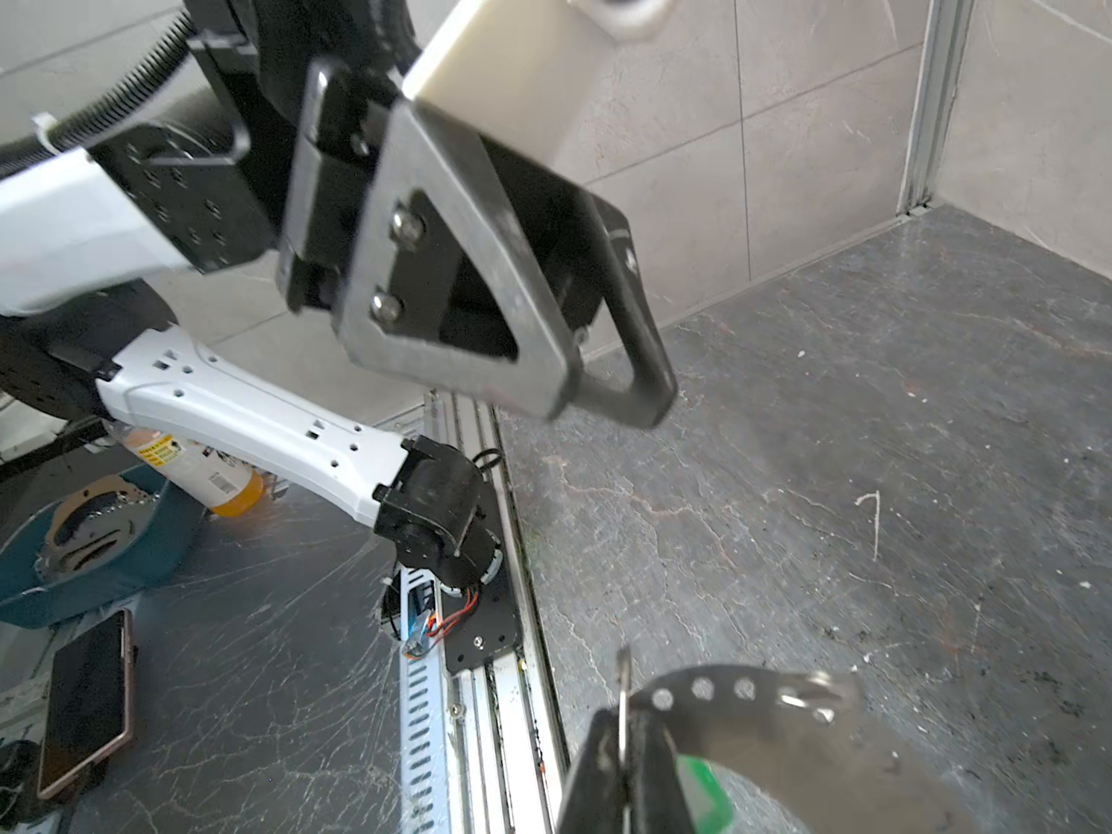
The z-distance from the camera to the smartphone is 49 cm.
